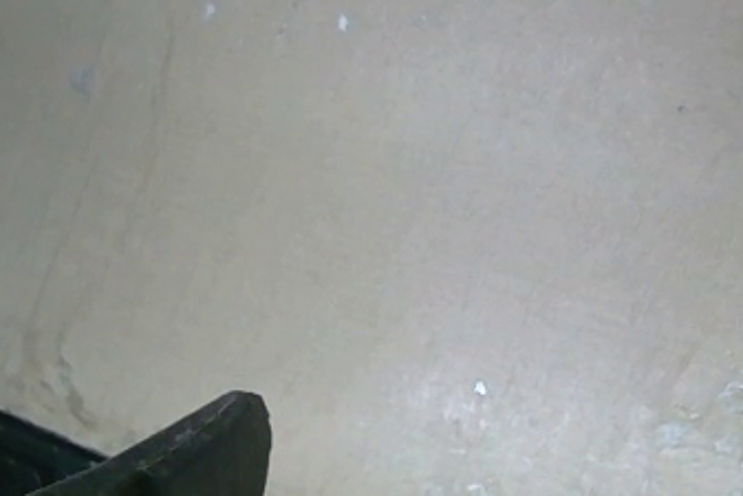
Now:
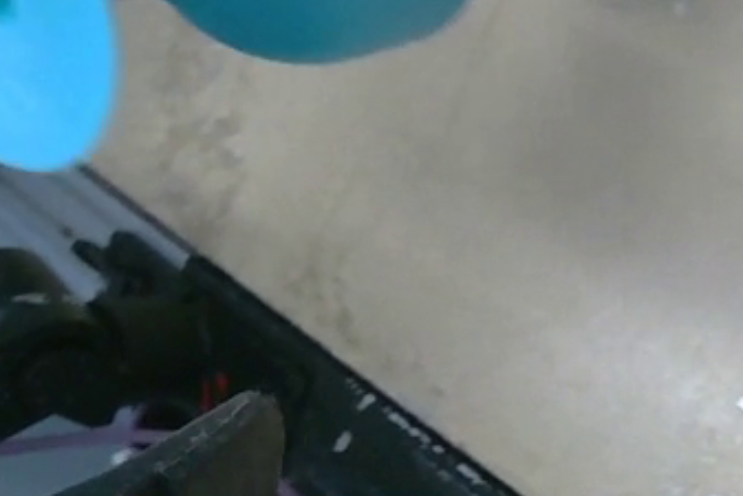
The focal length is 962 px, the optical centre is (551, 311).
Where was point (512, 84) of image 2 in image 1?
[198, 126]
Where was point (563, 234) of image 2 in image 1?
[277, 264]
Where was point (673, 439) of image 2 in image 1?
[423, 440]
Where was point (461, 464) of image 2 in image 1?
out of view
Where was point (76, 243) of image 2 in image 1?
out of view
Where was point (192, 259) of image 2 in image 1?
out of view
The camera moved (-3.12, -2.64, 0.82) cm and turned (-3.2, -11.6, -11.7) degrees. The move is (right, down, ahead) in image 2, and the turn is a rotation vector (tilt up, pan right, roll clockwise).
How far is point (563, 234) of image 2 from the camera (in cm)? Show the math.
Match in image 1: (277, 264)
Lens distortion: small
Without the rotation = (277, 264) rotated by (3.2, 11.6, 11.7) degrees = (496, 179)
Disparity in x = 496 − 563 = -67 px
Pixels from centre = 496 − 551 = -55 px
Depth = (focal length × move right − pixels from centre × move ahead) / disparity = (962 × (-3.12) − (-55) × 0.82) / (-67) = (-3001.44 − (-45.1)) / (-67) = -2956.34 / (-67) = 44.1 cm
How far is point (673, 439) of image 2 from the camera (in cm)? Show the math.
Match in image 1: (423, 440)
Lens distortion: small
Without the rotation = (423, 440) rotated by (3.2, 11.6, 11.7) degrees = (600, 377)
Disparity in x = 600 − 673 = -73 px
Pixels from centre = 600 − 551 = 49 px
Depth = (focal length × move right − pixels from centre × move ahead) / disparity = (962 × (-3.12) − 49 × 0.82) / (-73) = (-3001.44 − 40.18) / (-73) = -3041.62 / (-73) = 41.7 cm
